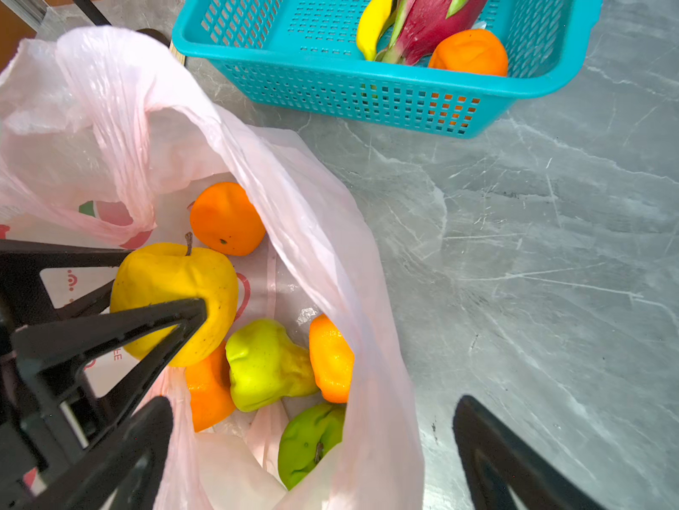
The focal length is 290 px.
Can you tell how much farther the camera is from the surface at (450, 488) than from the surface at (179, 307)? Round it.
by 10 cm
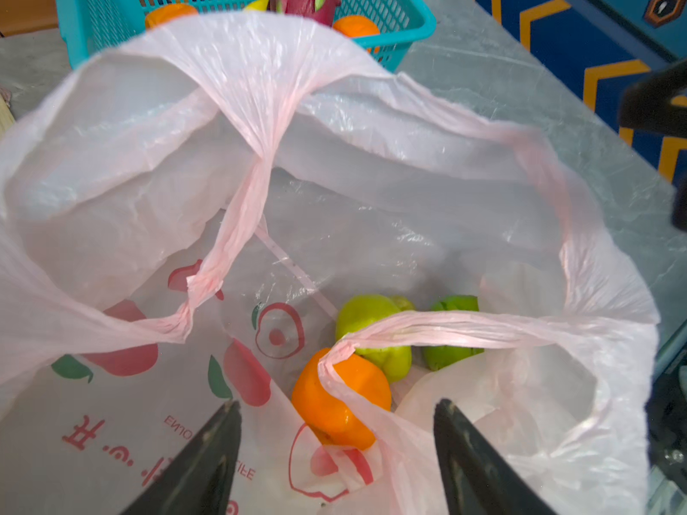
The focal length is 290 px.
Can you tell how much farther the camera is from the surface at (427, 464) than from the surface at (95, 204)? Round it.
by 3 cm
